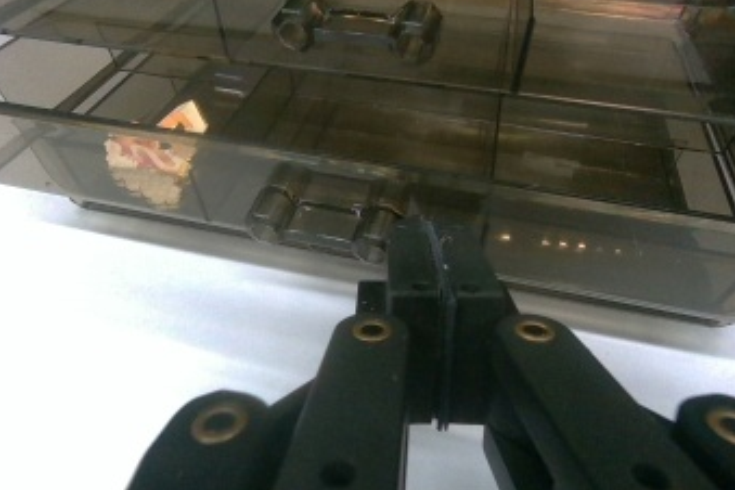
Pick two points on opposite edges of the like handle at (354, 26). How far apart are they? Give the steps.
Actual size ≈ 3.6 cm
Endpoints: (274, 19), (438, 34)
Apparent size = √((438 - 274)² + (34 - 19)²) = 165 px
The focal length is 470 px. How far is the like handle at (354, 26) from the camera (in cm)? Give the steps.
Distance from the camera = focal length × actual size / apparent size = 470 × 3.6 / 165 = 10.3 cm
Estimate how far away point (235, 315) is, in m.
0.153
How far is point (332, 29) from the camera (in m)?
0.103
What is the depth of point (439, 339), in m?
0.077
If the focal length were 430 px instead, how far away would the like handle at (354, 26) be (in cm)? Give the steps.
Distance from the camera = focal length × actual size / apparent size = 430 × 3.6 / 165 = 9.4 cm
